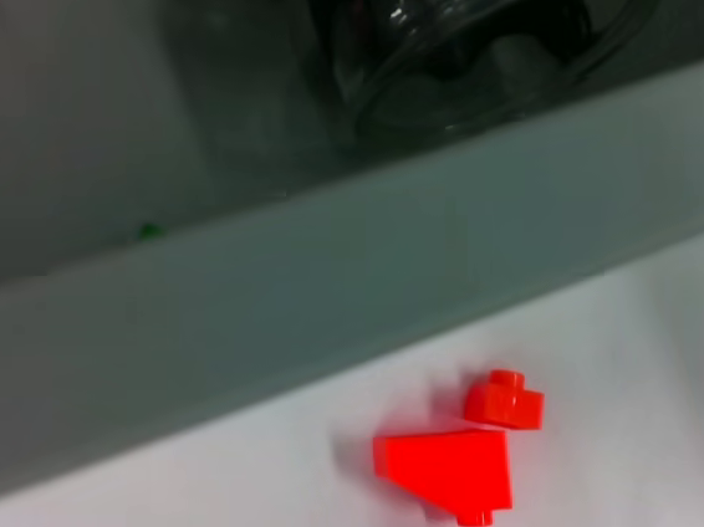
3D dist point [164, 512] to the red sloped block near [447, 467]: 6.9 cm
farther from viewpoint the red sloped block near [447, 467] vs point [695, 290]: point [695, 290]
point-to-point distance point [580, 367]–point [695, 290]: 4.3 cm
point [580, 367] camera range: 21.1 cm
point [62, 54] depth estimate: 19.8 cm
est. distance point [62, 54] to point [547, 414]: 16.0 cm
